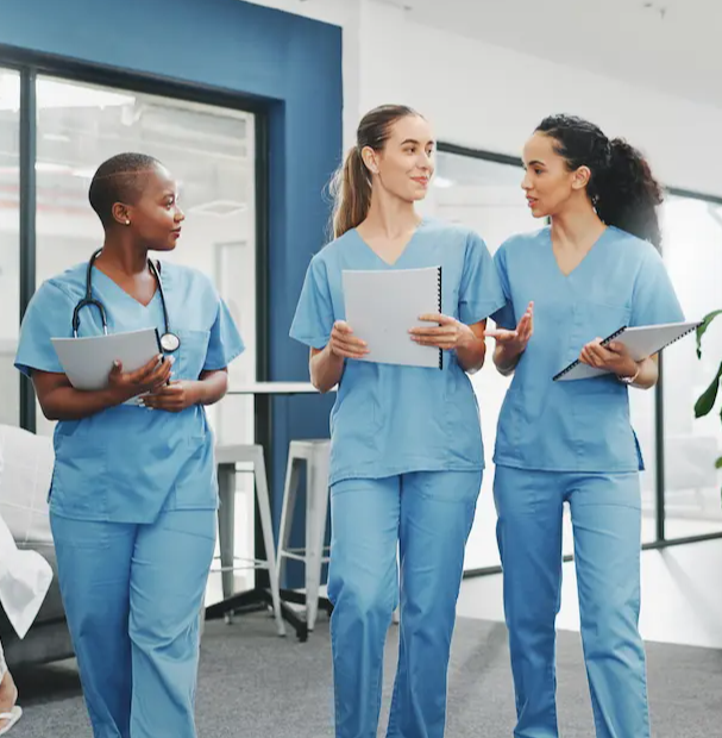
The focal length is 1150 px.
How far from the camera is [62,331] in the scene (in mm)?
2067

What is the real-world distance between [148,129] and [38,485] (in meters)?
1.58

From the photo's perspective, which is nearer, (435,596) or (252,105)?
(435,596)

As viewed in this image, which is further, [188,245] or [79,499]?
[188,245]

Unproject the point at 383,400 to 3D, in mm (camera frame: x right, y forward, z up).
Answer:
(44, 2224, -61)

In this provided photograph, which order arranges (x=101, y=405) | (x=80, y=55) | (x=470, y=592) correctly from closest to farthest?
(x=101, y=405) → (x=80, y=55) → (x=470, y=592)

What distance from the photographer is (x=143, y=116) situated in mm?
4322

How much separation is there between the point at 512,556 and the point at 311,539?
6.10 feet

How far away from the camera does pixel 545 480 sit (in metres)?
2.30

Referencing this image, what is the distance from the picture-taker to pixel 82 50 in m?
3.92

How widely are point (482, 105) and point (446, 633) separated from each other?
3431 mm

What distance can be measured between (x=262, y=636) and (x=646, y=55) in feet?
10.9

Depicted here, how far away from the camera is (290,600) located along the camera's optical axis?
422cm

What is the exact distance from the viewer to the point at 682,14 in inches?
194

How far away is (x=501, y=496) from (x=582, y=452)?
0.62 ft

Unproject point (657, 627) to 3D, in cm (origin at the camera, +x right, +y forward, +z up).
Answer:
(107, 417, -94)

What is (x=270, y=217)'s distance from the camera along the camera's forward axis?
15.1 feet

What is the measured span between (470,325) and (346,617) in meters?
0.61

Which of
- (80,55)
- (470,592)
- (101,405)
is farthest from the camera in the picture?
(470,592)

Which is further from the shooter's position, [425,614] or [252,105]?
[252,105]

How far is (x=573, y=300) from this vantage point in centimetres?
232

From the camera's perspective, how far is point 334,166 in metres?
4.64

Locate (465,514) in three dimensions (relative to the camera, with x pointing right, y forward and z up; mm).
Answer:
(200, 2199, -278)
